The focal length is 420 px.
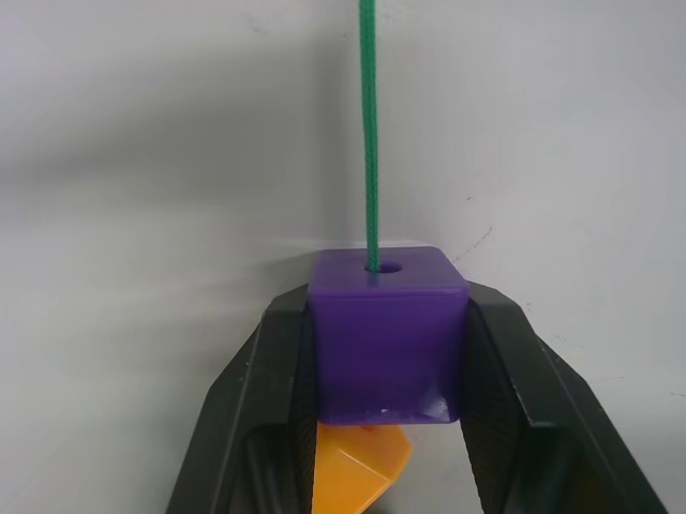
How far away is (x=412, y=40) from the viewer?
0.260 ft

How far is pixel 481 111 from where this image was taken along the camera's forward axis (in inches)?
3.35

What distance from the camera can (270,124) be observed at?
8.6 centimetres

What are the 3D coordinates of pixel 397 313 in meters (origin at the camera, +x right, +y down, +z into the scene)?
(0.010, 0.010, 0.075)

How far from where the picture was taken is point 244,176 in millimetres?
90

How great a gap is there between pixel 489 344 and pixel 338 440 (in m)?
0.048

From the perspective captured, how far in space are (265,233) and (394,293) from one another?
3.6 cm

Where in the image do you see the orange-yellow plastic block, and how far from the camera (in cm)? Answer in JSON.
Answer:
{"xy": [360, 468], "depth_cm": 9.5}

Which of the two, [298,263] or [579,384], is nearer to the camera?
[579,384]

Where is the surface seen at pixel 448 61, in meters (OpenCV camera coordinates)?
(0.020, -0.038, 0.081)

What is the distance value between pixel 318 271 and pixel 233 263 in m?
0.024

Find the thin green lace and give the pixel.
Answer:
(369, 129)

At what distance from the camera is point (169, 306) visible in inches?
4.02

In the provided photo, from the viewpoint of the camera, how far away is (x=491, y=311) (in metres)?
0.073

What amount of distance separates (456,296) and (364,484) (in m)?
0.052

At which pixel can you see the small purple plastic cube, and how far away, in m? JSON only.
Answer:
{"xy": [389, 334], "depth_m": 0.076}

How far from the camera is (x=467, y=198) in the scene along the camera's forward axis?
92mm

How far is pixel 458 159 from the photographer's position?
0.089 meters
